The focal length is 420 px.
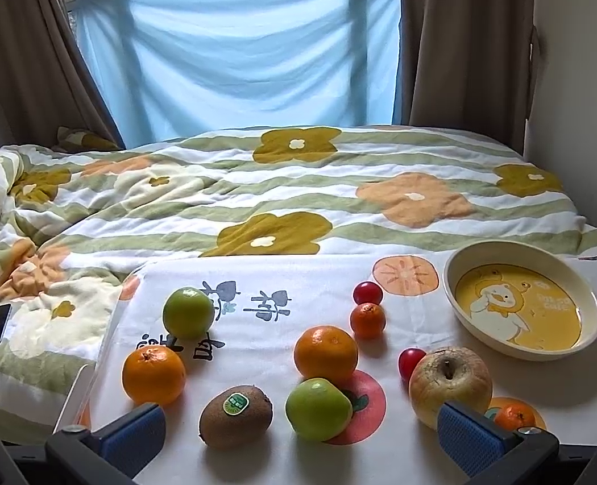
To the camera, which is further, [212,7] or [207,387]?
[212,7]

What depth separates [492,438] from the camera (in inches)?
3.75

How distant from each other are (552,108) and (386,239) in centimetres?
96.5

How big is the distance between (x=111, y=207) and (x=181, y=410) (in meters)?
0.886

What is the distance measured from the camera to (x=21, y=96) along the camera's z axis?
145.1 centimetres

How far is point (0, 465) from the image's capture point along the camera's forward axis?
6.5 cm

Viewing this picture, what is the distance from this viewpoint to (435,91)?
1510 mm

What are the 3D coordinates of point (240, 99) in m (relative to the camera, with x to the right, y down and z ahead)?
(-0.235, -0.598, 1.680)

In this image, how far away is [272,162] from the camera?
1.266 meters

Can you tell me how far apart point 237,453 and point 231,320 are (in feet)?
0.548

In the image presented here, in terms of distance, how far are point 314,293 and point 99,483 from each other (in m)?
0.430

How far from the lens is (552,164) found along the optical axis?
1.335 metres

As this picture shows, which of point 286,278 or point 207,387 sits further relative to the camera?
point 286,278

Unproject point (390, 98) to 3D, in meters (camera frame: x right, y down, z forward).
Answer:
(0.383, -0.623, 1.707)

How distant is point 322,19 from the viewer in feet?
4.991

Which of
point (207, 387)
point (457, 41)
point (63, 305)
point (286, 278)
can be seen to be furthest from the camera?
point (457, 41)

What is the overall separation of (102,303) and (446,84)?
4.589 ft

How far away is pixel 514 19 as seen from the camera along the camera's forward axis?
1.305 meters

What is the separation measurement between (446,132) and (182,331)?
1.304 metres

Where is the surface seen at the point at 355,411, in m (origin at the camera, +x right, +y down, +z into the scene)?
(0.051, 0.148, 0.353)

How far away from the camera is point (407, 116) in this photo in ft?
5.391

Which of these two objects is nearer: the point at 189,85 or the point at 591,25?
the point at 591,25

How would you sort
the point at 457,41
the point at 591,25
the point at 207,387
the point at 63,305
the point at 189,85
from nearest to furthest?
1. the point at 207,387
2. the point at 63,305
3. the point at 591,25
4. the point at 457,41
5. the point at 189,85
